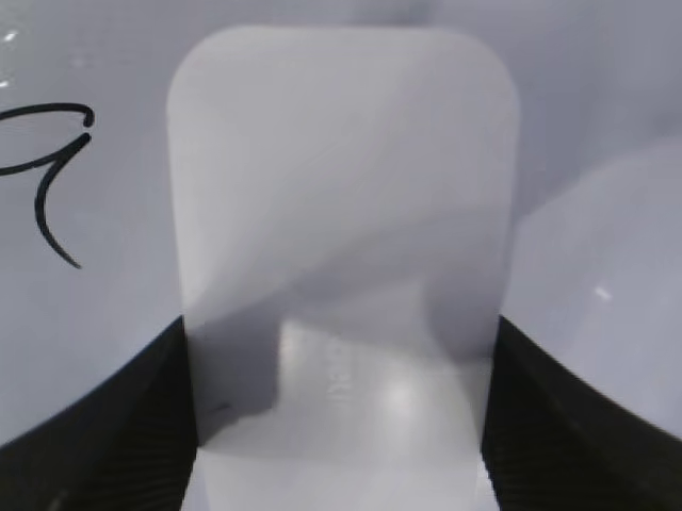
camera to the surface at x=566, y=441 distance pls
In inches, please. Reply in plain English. Measured from the camera, the surface at x=566, y=441 is 2.9 in away.
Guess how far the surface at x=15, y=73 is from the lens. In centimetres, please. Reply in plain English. From the lens, the surface at x=15, y=73 is about 14.5 cm away.
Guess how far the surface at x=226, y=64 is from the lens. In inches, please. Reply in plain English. The depth of the surface at x=226, y=64 is 3.5 in.
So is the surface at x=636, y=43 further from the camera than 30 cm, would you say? No
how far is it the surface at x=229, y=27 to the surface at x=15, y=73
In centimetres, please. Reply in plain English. The estimated distance from the surface at x=15, y=73 to the surface at x=229, y=27 is 6.1 cm.
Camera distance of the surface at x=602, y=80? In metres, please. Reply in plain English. The estimated depth of the surface at x=602, y=80 from the camera is 0.150 m.
